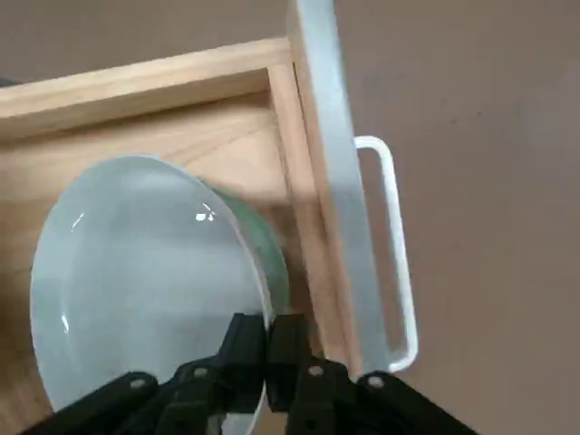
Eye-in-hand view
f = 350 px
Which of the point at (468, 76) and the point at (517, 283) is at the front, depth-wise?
point at (468, 76)
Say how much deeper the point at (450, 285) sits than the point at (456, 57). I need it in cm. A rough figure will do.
7
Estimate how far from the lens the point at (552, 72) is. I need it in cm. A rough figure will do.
47
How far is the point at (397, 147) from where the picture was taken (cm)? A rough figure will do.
47
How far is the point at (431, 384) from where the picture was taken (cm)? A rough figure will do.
56
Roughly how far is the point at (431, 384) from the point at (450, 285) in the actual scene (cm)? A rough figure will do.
17
